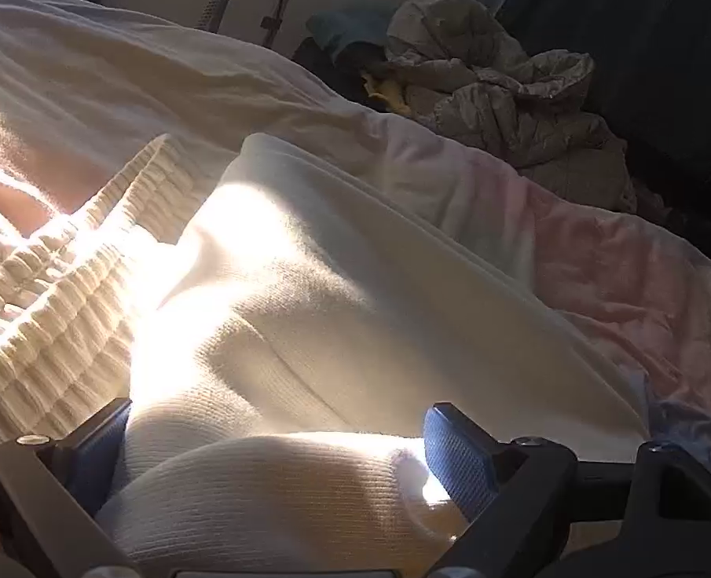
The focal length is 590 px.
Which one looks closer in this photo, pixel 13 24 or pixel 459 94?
pixel 13 24

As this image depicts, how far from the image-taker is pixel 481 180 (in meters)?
0.58

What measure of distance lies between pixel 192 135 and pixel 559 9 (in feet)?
4.82

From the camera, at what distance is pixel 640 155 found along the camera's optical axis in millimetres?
1751

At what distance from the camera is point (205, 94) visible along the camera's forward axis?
0.44m

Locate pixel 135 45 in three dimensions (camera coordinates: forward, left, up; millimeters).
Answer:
(422, 174, 198)

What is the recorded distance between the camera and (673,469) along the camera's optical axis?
0.287 ft

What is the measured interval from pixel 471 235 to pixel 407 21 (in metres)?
0.98

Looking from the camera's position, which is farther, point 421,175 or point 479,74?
point 479,74

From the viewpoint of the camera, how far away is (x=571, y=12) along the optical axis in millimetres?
1504

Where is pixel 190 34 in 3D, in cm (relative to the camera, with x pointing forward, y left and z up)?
(49.2, 14.8, 23.6)

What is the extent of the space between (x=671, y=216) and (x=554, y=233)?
2.749 ft

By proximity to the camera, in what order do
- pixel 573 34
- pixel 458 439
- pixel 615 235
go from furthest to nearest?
pixel 573 34 → pixel 615 235 → pixel 458 439

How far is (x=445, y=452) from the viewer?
13.0 cm

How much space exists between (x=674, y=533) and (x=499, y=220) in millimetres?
494

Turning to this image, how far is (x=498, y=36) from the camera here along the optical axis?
53.58 inches

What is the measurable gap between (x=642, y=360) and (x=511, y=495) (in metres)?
0.50

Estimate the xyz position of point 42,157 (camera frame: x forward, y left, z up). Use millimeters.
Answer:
(308, 185, 78)

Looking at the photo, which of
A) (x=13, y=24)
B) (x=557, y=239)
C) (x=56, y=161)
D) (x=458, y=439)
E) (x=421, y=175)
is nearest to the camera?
(x=458, y=439)

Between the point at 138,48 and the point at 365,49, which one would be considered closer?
the point at 138,48

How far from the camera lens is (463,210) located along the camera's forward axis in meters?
0.51

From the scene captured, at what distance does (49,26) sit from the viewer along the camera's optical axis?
39.0cm

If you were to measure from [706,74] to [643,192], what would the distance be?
1.637ft
